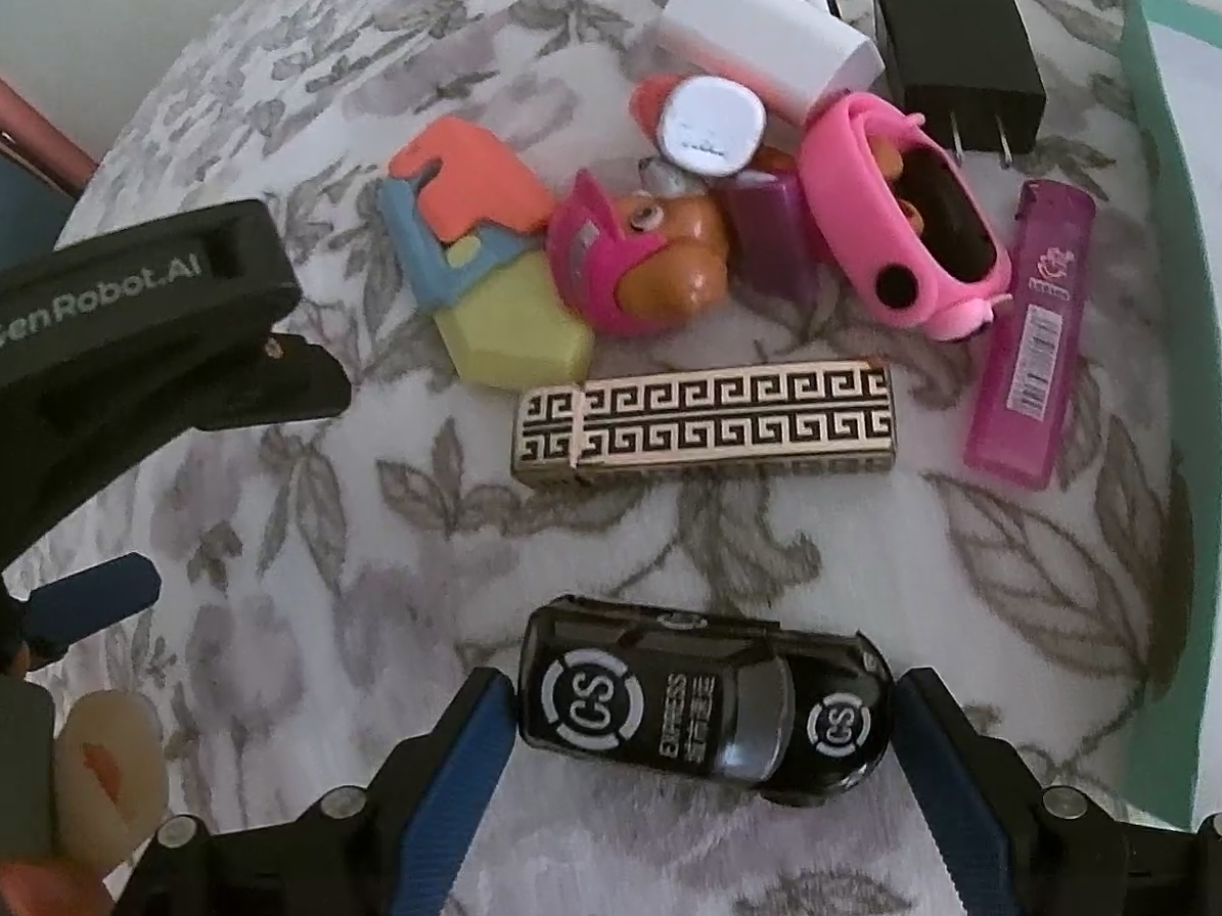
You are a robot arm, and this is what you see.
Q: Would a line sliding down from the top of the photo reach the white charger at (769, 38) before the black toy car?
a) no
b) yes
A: b
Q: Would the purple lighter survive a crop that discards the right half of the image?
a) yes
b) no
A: b
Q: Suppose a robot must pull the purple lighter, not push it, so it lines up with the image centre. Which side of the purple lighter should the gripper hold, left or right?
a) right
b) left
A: b
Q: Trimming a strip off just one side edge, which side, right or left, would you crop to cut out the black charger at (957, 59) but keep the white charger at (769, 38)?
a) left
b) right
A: b
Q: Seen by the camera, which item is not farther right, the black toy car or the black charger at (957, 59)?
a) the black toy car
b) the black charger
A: a
